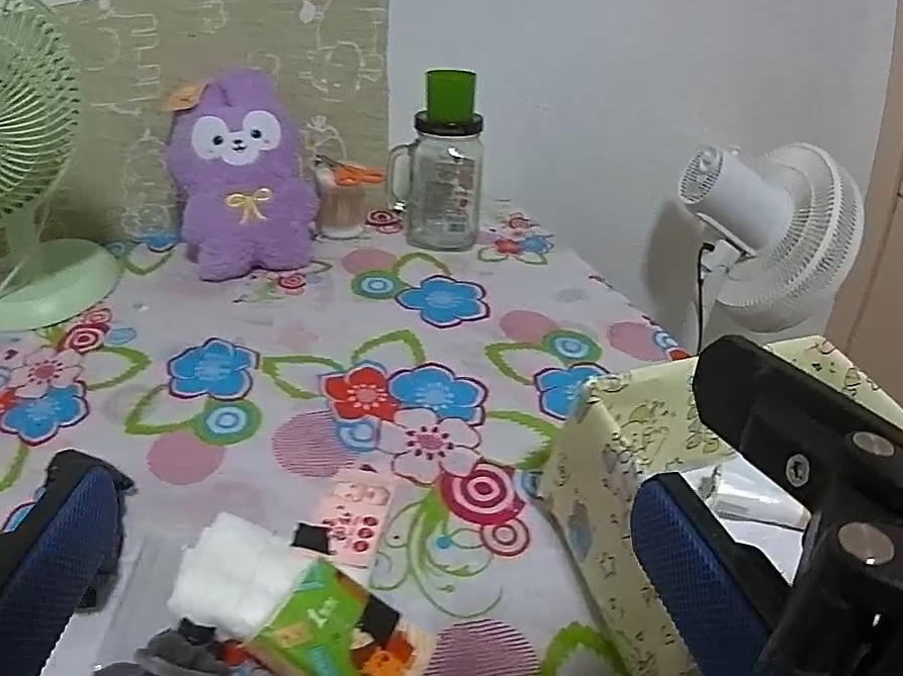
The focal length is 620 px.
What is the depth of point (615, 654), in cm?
25.6
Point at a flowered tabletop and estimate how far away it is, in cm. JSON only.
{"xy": [261, 312], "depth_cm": 55.1}
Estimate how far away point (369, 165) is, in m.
0.746
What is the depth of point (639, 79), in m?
0.782
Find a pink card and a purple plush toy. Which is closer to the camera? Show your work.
Pink card: pixel (359, 518), depth ~ 32.2 cm
Purple plush toy: pixel (243, 180), depth ~ 58.8 cm
Depths: 32.2 < 58.8
Answer: pink card
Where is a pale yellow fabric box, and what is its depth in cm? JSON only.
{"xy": [607, 544], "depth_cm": 26.6}
